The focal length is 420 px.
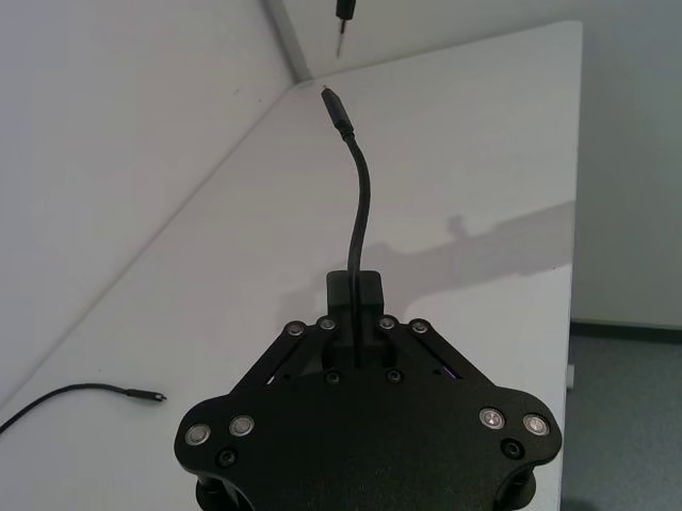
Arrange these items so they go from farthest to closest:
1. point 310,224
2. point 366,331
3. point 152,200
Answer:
point 152,200 > point 310,224 > point 366,331

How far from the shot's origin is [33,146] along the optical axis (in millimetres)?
472

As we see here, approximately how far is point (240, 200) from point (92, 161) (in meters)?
0.194

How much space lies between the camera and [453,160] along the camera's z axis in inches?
18.90

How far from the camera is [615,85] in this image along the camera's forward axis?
2.398ft

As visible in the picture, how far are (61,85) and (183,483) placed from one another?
48.1 cm

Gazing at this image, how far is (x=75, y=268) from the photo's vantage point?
1.693ft

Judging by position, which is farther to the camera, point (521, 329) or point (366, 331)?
point (521, 329)

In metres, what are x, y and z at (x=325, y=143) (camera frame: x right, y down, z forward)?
(-0.022, -0.176, 0.647)

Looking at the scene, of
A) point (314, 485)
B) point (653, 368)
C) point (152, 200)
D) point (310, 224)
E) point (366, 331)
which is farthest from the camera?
point (653, 368)

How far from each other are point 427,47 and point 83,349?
2.400ft

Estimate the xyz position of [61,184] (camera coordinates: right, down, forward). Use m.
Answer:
(-0.336, -0.088, 0.501)

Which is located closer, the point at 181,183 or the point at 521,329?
the point at 521,329

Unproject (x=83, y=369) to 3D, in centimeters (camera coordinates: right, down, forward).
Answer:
(-26.7, 11.7, 43.3)

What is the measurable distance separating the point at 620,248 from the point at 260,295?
0.913 m

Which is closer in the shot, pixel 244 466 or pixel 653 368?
pixel 244 466

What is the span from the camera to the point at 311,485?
8.7cm

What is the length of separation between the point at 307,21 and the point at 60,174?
1.792ft

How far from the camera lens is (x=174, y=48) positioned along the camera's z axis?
26.66 inches

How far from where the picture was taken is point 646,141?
78.2cm

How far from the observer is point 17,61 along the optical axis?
46.0 centimetres

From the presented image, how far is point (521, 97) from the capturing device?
53.9cm

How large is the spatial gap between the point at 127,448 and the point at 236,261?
214mm
